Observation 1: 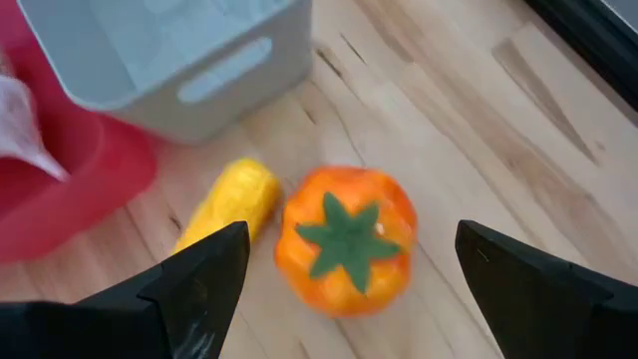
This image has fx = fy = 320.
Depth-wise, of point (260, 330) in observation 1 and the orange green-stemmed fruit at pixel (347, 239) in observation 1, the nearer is the orange green-stemmed fruit at pixel (347, 239) in observation 1.
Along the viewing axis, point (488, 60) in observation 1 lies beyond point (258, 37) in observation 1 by 2.6 inches.
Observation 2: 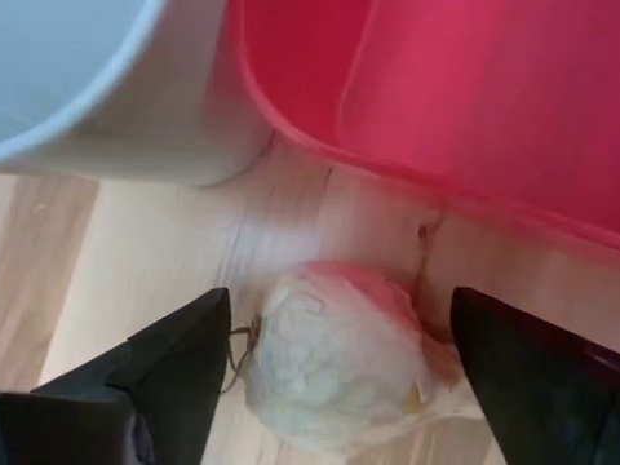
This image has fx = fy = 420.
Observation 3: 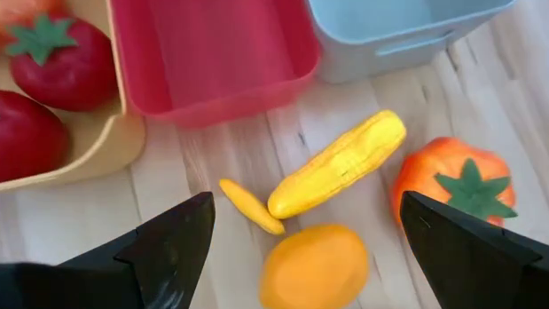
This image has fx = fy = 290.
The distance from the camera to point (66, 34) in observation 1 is 7.5 inches.
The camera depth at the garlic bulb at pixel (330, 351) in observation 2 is 3.4 inches.
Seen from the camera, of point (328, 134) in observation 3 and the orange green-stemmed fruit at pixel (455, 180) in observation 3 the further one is point (328, 134) in observation 3.
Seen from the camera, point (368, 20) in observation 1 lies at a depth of 9.6 inches.
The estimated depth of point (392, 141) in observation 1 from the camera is 8.7 inches.
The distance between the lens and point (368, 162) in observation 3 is 8.3 inches.
